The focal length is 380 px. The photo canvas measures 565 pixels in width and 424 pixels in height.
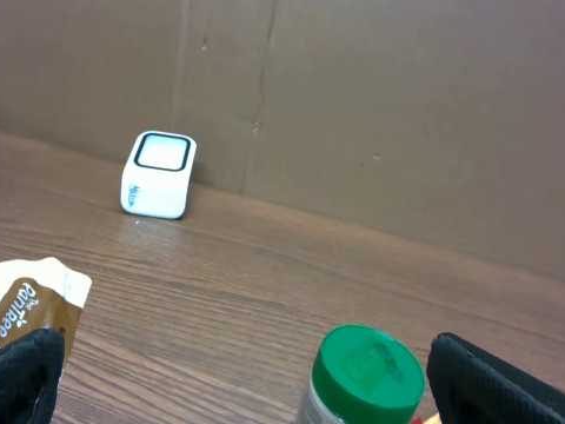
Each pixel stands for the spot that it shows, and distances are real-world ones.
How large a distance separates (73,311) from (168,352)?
0.321ft

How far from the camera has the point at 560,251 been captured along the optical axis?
0.58 meters

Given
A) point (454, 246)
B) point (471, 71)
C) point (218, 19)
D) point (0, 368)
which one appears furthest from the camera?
point (454, 246)

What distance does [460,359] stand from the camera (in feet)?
0.28

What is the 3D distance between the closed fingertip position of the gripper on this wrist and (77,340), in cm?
27.8

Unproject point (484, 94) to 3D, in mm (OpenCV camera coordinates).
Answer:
(264, -154, 525)

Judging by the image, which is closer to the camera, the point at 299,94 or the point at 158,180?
the point at 158,180

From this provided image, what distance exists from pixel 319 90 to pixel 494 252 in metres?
0.36

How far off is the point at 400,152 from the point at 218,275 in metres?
0.33

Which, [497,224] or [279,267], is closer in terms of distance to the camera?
[279,267]

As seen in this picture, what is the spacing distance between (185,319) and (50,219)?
245 millimetres

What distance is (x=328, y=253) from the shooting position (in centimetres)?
53.1

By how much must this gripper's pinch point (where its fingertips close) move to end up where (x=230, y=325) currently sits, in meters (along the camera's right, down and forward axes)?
(-0.042, 0.074, 0.269)

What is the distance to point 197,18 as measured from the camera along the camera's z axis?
0.56 m

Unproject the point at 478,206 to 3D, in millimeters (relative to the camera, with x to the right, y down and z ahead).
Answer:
(282, -8, 579)

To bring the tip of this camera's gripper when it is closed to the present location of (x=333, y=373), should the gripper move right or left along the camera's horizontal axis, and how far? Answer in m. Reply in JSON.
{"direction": "right", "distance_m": 0.038}

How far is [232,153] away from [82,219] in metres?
0.26

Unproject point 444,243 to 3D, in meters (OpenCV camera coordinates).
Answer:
(0.247, 0.048, 0.611)

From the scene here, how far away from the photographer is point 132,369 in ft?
0.97

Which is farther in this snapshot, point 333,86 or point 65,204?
point 333,86

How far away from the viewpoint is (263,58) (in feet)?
1.86

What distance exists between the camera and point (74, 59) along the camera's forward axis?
0.63m

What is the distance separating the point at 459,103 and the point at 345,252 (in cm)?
25.3

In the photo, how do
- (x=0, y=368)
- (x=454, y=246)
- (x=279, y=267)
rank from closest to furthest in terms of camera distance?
(x=0, y=368) → (x=279, y=267) → (x=454, y=246)

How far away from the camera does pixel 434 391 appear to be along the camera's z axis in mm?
96

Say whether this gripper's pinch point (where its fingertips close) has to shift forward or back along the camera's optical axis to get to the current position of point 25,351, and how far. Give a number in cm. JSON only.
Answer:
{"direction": "back", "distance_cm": 1.9}

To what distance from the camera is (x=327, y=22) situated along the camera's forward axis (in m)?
0.53
